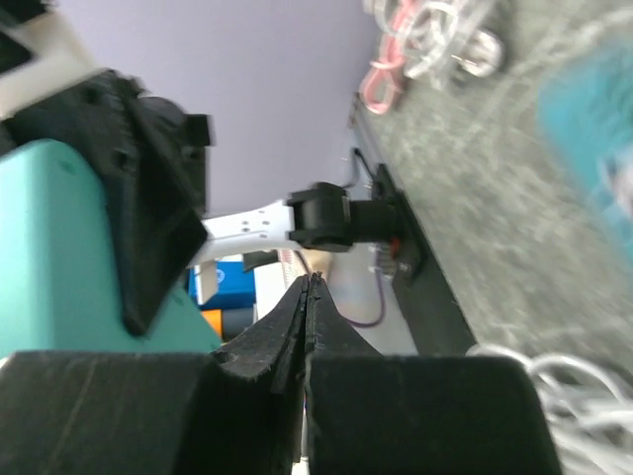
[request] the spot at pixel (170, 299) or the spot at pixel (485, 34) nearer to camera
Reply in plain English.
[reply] The spot at pixel (170, 299), by the look of it.
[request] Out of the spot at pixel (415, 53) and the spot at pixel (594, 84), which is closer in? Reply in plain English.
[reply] It looks like the spot at pixel (594, 84) is nearer.
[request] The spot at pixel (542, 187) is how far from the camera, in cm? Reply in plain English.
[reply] Around 29.3 cm.
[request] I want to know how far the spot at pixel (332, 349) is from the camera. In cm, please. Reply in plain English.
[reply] The camera is 7.9 cm from the spot at pixel (332, 349).
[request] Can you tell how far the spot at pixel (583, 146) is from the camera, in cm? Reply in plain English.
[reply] Estimated at 25.6 cm.
